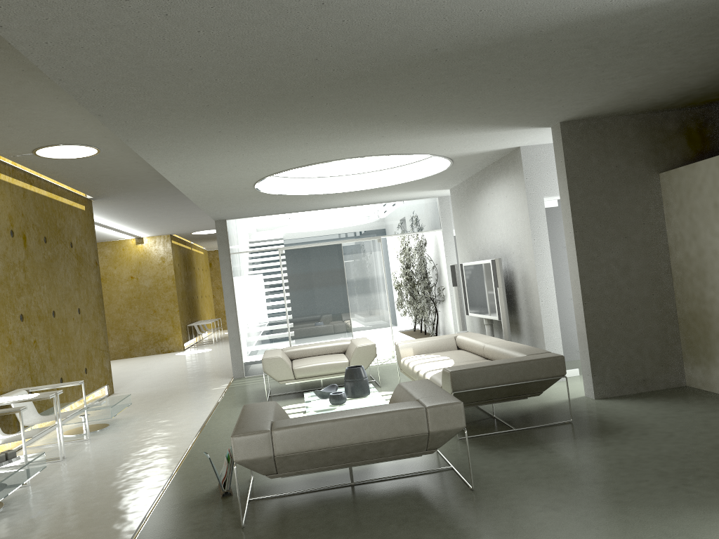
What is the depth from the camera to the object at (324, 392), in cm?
664.1
